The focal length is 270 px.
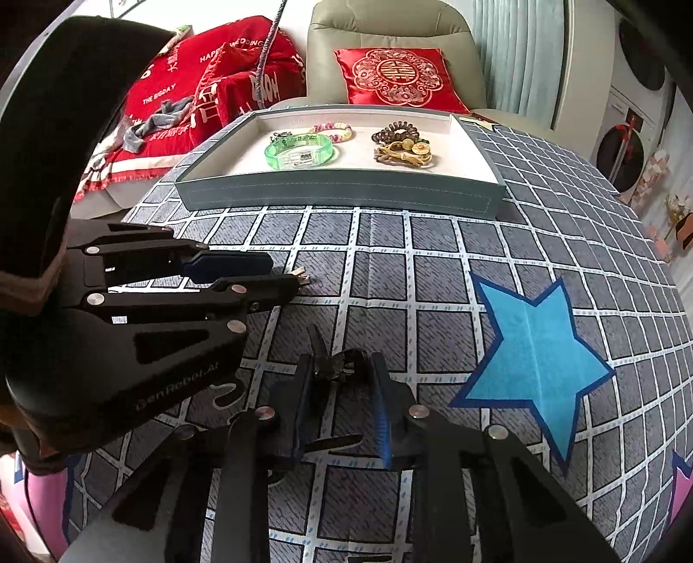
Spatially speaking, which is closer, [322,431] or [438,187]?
[322,431]

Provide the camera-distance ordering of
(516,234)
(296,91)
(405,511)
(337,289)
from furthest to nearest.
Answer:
(296,91) > (516,234) > (337,289) > (405,511)

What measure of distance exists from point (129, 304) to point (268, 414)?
6.1cm

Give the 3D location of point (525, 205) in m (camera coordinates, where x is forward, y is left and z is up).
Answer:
(0.207, -0.185, 0.090)

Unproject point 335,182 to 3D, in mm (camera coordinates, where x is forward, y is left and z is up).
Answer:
(188, 3, 85)

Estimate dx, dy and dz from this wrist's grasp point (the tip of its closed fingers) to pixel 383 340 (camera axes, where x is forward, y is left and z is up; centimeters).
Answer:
(0.8, -2.2, 1.3)

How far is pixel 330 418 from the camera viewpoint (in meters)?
0.115

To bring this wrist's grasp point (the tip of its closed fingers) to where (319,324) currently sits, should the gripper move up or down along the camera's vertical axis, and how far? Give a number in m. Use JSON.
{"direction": "up", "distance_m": 0.021}

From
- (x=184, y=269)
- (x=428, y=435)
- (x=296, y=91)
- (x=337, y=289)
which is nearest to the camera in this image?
(x=428, y=435)

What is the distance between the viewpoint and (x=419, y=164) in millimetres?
236

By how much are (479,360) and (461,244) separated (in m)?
0.088

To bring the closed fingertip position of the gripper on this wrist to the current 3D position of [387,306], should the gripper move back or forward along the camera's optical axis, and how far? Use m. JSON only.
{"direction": "forward", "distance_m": 0.021}

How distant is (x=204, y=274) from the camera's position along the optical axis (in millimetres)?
128

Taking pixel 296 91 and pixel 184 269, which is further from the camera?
pixel 296 91

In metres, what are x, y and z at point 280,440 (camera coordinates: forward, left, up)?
(0.067, 0.017, -0.042)

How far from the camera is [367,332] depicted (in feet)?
0.463

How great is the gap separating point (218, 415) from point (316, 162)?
0.235m

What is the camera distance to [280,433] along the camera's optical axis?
7.0cm

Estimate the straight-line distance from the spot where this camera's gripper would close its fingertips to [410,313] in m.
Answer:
0.050

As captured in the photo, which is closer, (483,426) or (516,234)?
(483,426)

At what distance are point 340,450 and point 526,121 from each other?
1.055 metres

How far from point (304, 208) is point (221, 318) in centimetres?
14.2

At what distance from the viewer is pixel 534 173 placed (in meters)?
0.252

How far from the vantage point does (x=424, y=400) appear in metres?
0.117

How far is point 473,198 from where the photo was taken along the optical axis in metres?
0.178

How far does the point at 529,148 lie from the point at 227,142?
0.460 metres

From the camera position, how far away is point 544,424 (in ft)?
0.324
